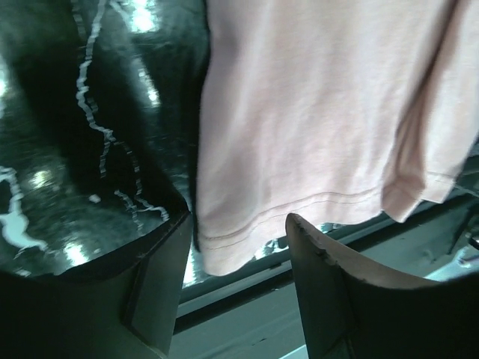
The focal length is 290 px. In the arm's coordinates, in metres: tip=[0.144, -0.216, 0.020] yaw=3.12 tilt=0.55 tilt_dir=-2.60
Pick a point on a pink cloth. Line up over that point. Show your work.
Pink cloth: at (340, 119)
Going straight down, the gripper lands at: (234, 217)
Gap right in the picture ≈ 0.065 m
Gap up in the picture ≈ 0.041 m
Picture right, in the arm's axes = (cos(yaw), sin(yaw)) = (cos(3.12), sin(3.12)) = (-1.000, 0.022)
Picture up, in the arm's axes = (-sin(yaw), cos(yaw)) = (-0.022, -1.000)
Move = gap right × picture right + gap up × picture up = 0.065 × (-1.000, 0.022) + 0.041 × (-0.022, -1.000) = (-0.066, -0.040) m
Target = tip + move = (0.144, -0.216) + (-0.066, -0.040) = (0.078, -0.256) m
Distance to move = √((-0.066)² + (-0.040)²) = 0.077 m
Already lined up (within 0.02 m)? 0.077 ≥ 0.02, so no
